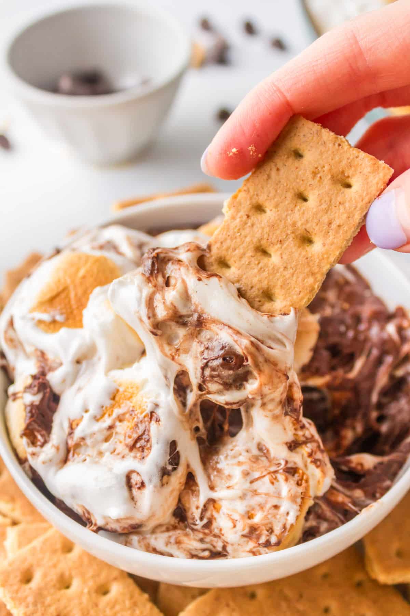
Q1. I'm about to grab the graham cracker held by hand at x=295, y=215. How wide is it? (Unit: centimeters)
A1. 3.5

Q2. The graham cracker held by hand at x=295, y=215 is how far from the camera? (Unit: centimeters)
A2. 28.3

